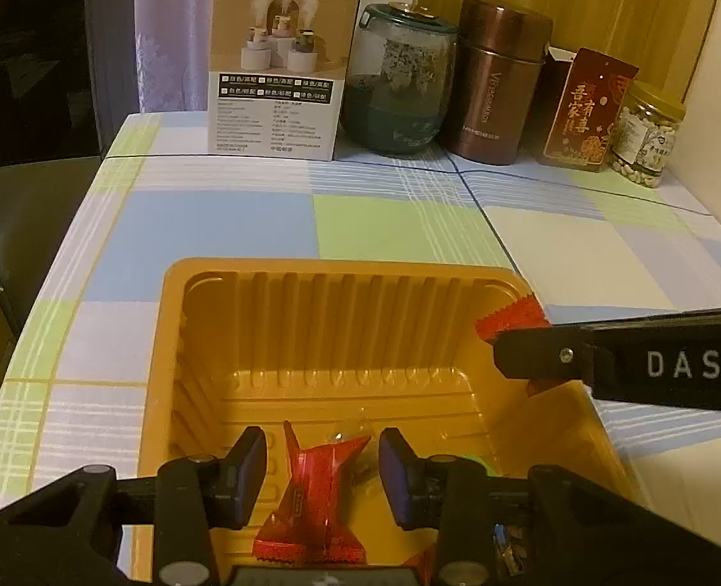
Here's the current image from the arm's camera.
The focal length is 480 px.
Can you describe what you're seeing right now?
I see my black gripper over an orange-yellow tray with red-wrapped items in it, on a table with a checked cloth and several containers and boxes at the back.
Seen from the camera, which is farther off, the spot at column 474, row 131 or the spot at column 224, row 520?
the spot at column 474, row 131
checking depth order, the red-wrapped candy at column 314, row 508 or the white box at column 280, row 76 nearer the camera?
the red-wrapped candy
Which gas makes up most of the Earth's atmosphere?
Nitrogen
At what distance from the camera does the spot at column 216, row 394 appear in meters? A rough figure will do.
0.25 m
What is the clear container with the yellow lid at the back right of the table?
It's a jar filled with small, pale pieces.
Determine whether the red packet at column 586, row 107 or the orange plastic tray at column 337, row 267 is closer to the camera.
the orange plastic tray
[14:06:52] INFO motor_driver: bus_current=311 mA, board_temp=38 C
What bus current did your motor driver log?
311 mA
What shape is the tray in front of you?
Rectangular with rounded corners
